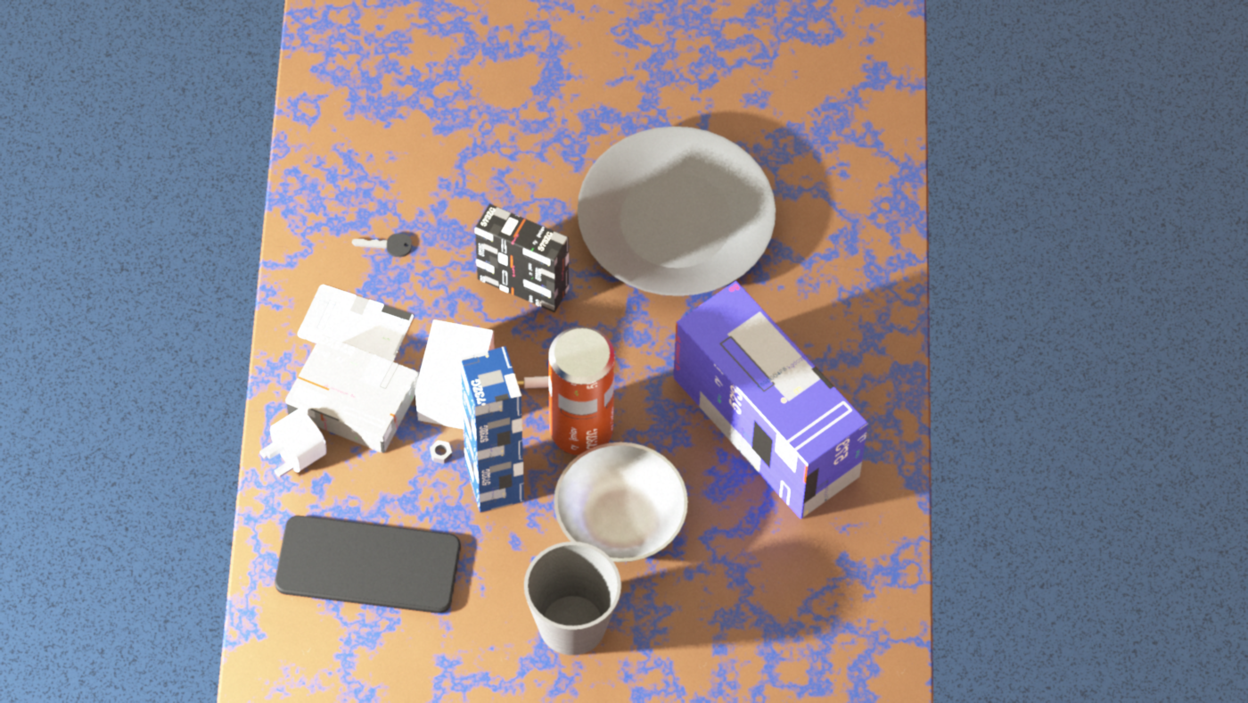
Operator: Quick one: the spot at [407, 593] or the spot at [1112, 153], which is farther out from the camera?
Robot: The spot at [1112, 153]
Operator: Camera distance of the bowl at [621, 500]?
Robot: About 293 centimetres
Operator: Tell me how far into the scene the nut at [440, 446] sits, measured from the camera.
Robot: About 295 centimetres
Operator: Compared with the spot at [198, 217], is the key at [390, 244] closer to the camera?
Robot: Yes
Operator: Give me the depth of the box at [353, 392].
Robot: About 295 centimetres
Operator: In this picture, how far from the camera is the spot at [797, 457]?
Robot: About 285 centimetres
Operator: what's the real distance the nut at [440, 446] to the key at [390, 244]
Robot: About 20 centimetres
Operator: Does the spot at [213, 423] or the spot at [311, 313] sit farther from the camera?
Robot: The spot at [213, 423]
